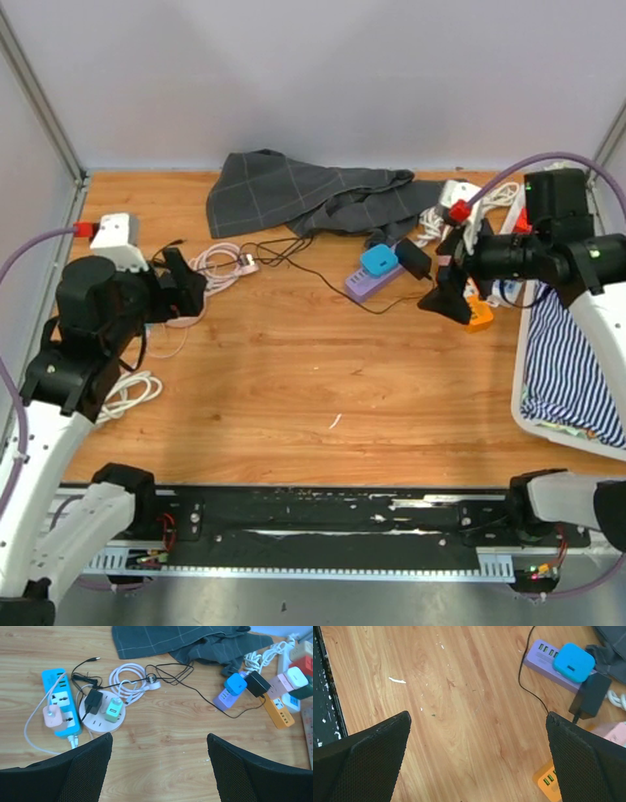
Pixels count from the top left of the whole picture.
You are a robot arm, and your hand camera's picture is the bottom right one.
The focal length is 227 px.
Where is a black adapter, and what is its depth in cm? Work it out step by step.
Pixel: (591, 694)
Edges: (580, 717), (600, 674)
Span in the image = √((600 - 580)² + (717 - 674)²) = 47 px
Real span ≈ 7.9 cm
Distance = focal length × real span / span in the image = 227 × 7.9 / 47 = 38.2 cm
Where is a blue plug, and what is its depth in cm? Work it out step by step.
Pixel: (573, 662)
Edges: (565, 676), (583, 649)
Span in the image = √((583 - 565)² + (676 - 649)²) = 32 px
Real span ≈ 5.9 cm
Distance = focal length × real span / span in the image = 227 × 5.9 / 32 = 41.9 cm
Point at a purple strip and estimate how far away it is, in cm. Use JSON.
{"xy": [543, 658], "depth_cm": 41.5}
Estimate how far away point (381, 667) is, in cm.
42.7
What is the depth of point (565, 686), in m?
0.43
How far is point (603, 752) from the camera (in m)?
0.08
